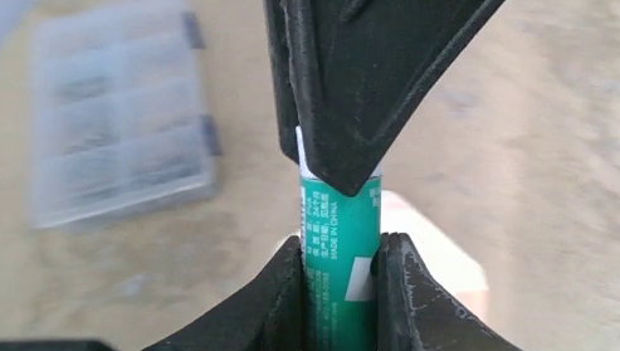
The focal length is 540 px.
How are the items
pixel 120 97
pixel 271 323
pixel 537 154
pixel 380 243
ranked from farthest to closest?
pixel 120 97 > pixel 537 154 > pixel 380 243 > pixel 271 323

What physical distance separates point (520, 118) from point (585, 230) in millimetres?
111

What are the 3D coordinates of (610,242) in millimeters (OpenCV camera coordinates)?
(231, 52, 390)

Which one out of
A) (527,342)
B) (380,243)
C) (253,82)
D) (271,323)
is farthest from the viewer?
(253,82)

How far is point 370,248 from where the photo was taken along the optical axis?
0.128m

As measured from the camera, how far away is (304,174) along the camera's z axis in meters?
0.128

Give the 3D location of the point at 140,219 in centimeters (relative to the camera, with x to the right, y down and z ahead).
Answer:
(-13.4, 3.5, 45.5)

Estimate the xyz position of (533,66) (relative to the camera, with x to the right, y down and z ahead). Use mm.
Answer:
(207, -101, 473)

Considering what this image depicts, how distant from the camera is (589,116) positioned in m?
0.443

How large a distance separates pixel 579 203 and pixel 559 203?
1.6 cm

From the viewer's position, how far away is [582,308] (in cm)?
37.2

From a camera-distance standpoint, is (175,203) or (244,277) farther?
(175,203)

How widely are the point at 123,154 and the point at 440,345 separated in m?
0.407

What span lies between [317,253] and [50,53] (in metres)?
0.458

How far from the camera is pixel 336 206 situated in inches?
4.89

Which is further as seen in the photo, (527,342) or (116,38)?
(116,38)

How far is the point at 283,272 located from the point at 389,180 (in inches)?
13.14

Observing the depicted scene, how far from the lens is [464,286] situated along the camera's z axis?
390mm

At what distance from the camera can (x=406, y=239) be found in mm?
139

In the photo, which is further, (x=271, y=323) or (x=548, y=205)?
(x=548, y=205)

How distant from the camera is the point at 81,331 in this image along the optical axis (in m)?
0.419

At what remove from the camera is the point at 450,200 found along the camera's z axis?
425 millimetres

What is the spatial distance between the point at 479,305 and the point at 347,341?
0.285 m
